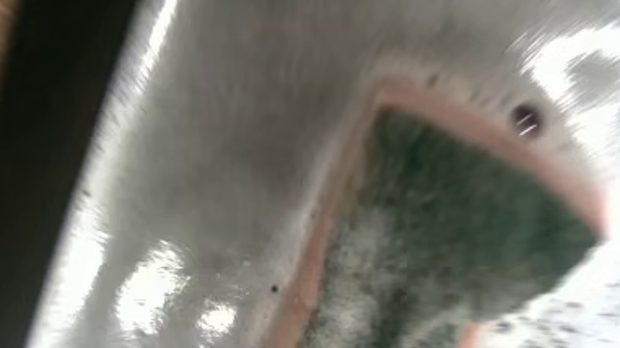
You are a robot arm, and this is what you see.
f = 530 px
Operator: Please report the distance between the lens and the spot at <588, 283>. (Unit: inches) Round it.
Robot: 5 inches
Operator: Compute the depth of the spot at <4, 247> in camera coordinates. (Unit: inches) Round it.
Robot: 6 inches
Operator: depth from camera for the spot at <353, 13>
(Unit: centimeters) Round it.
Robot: 11 centimeters
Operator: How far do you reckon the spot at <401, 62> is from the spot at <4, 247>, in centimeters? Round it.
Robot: 12 centimeters
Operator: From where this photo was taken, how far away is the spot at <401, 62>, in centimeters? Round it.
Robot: 11 centimeters
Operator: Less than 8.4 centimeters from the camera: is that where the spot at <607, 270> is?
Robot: no
